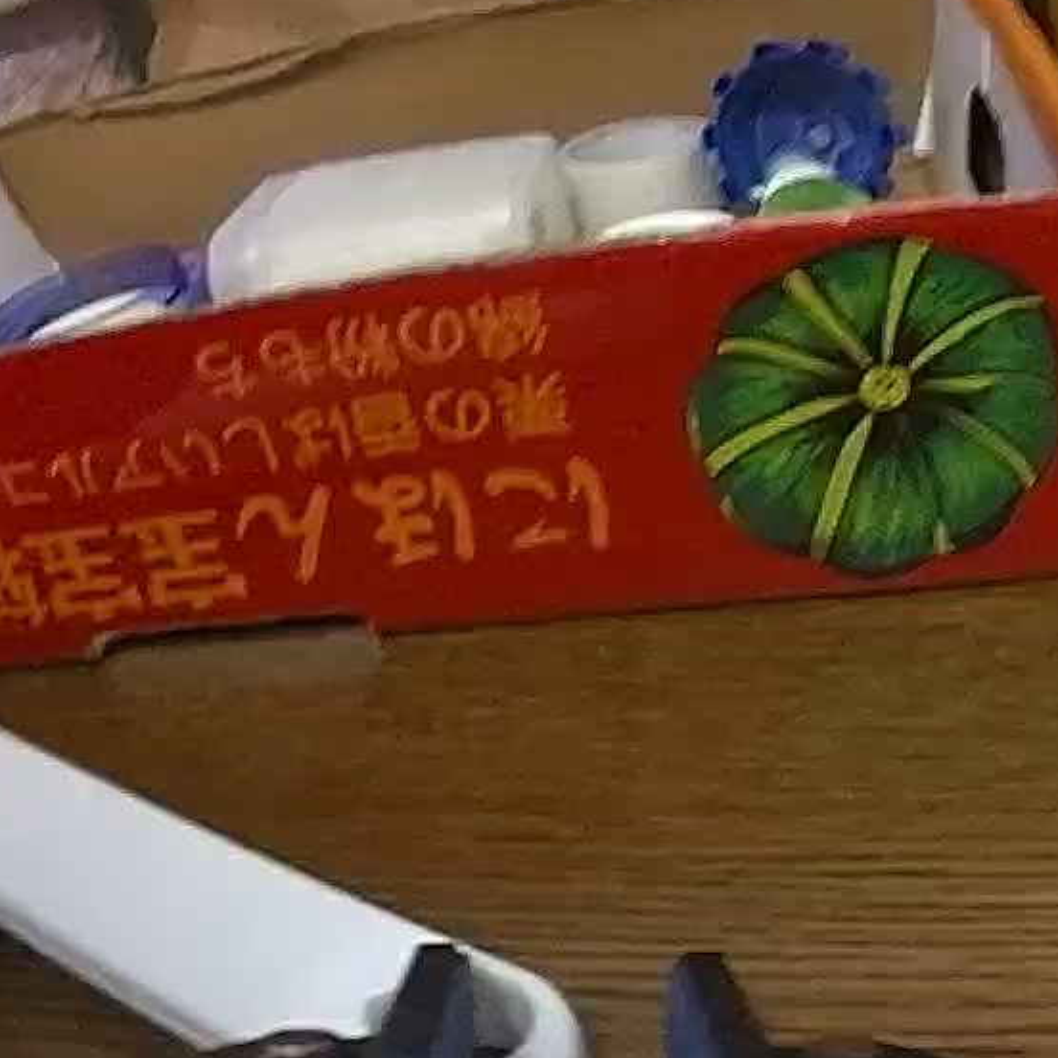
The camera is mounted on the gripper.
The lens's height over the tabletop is 14.6 cm.
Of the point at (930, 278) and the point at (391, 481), the point at (391, 481) is lower.
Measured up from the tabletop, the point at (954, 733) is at 0.0 cm.
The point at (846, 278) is 6.2 cm above the tabletop.
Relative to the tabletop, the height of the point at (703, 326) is 5.7 cm.
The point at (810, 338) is 5.2 cm above the tabletop.
